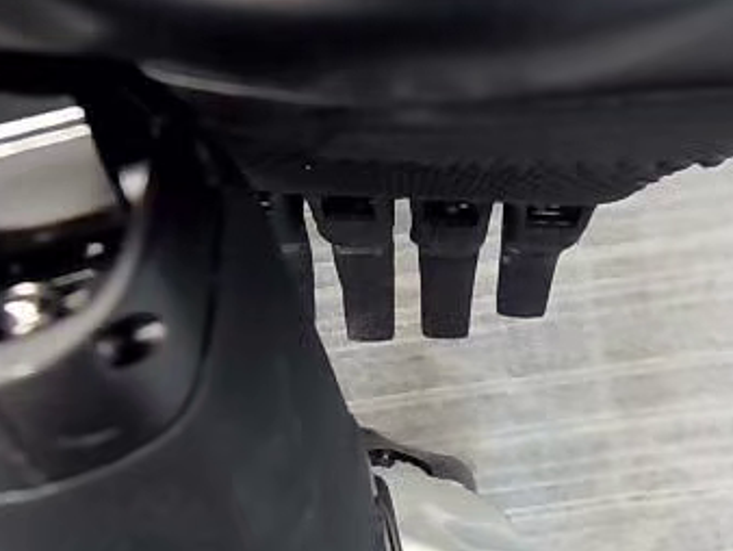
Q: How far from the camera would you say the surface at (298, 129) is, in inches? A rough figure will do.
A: around 3 inches
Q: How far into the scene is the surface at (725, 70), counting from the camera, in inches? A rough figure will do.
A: around 2 inches
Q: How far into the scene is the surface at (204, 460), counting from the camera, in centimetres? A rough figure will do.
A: around 7 centimetres
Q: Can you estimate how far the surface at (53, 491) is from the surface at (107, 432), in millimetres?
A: around 9 millimetres
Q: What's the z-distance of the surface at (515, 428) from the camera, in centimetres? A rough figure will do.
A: around 64 centimetres
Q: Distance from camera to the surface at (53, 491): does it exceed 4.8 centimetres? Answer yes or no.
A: yes
